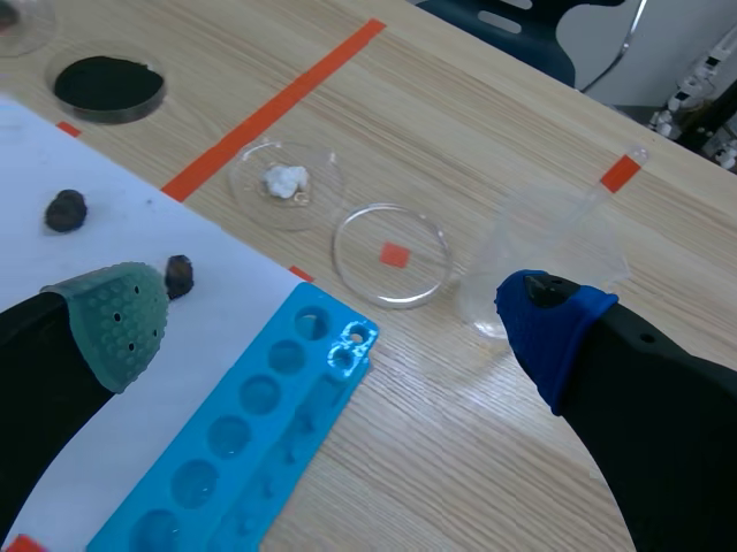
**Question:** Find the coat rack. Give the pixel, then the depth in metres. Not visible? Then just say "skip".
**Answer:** skip

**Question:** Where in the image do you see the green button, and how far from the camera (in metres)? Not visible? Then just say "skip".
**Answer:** skip

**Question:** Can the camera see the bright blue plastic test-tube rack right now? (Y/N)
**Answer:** Y.

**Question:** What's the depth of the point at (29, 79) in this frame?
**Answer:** 0.359 metres.

